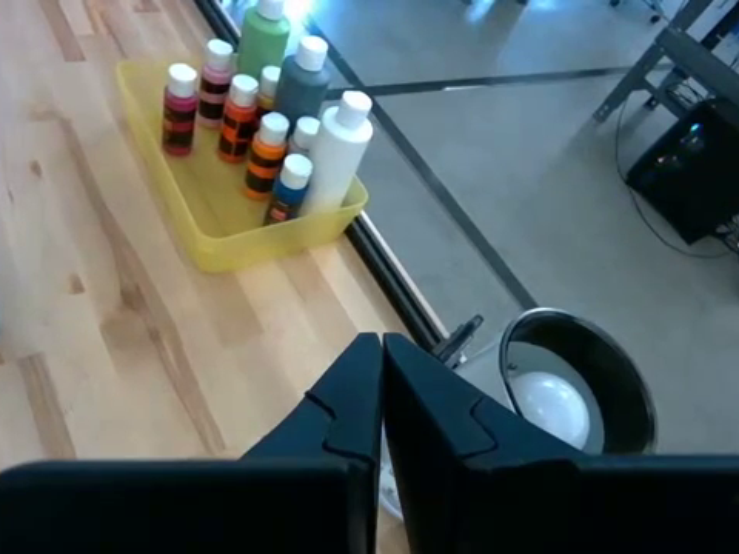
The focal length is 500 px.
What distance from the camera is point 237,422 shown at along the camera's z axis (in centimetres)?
41.2

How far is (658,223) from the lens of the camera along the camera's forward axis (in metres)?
2.463

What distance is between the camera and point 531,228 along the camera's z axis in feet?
6.915

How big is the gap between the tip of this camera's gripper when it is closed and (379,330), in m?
0.405

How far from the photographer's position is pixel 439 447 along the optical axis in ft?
0.213

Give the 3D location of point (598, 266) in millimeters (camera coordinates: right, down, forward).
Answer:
(942, -42, 2116)

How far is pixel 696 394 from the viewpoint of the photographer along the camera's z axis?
188.6 centimetres

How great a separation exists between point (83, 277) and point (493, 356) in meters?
0.354

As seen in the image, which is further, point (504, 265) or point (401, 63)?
point (401, 63)

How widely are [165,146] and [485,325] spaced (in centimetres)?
135.9

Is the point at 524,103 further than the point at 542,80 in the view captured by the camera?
No

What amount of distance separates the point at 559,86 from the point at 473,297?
71.71 inches

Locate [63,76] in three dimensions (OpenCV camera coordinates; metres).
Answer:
(-0.354, -0.233, 0.557)

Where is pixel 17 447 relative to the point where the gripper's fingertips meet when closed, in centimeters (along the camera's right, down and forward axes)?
(-25.7, 10.5, 23.5)

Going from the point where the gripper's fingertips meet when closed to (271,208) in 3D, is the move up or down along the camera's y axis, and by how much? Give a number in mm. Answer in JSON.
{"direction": "up", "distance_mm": 86}

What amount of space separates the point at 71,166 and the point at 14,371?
0.731ft

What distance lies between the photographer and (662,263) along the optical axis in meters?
2.288

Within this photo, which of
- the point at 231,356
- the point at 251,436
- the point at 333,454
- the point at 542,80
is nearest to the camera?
the point at 333,454

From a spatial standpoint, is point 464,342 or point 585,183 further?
point 585,183

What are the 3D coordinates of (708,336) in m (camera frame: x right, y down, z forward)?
(1.383, 0.242, 2.105)

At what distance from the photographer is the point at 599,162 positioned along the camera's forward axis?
8.567ft

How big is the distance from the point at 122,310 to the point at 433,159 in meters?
1.857

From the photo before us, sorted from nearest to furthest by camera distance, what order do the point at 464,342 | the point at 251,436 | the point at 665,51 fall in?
the point at 251,436
the point at 464,342
the point at 665,51

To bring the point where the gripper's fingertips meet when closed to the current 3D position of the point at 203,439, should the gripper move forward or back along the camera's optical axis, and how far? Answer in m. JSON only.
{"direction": "forward", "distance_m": 0.285}

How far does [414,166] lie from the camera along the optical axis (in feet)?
6.799

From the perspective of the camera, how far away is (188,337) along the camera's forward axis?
43.7 centimetres

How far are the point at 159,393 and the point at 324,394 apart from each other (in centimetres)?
37.3
